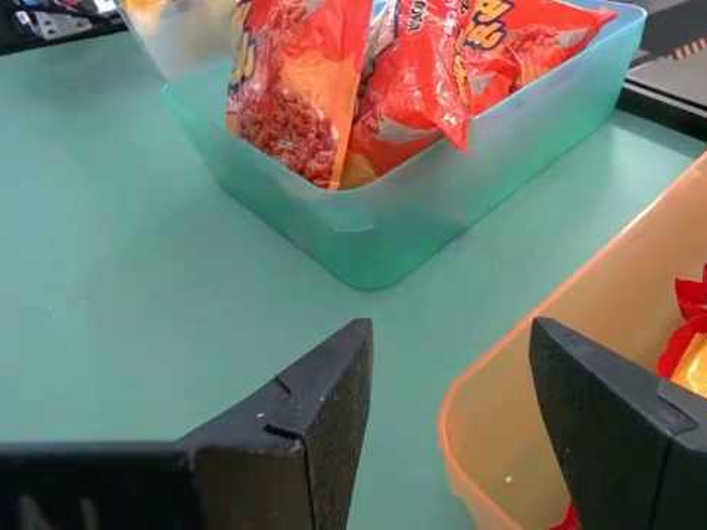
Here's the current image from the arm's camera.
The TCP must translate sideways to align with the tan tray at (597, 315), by 5.5 centimeters right.
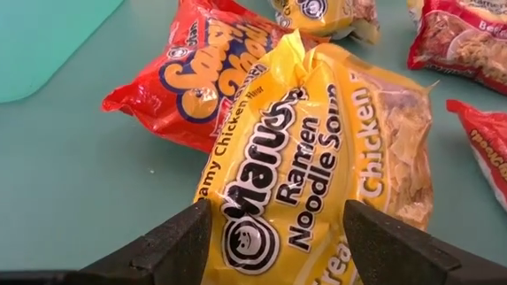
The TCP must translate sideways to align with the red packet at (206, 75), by 3.4 centimeters left.
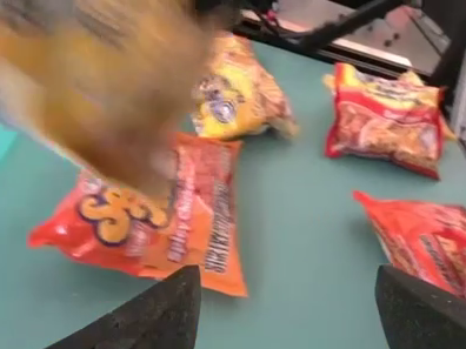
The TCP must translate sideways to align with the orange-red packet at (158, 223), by 6.9 centimeters left.
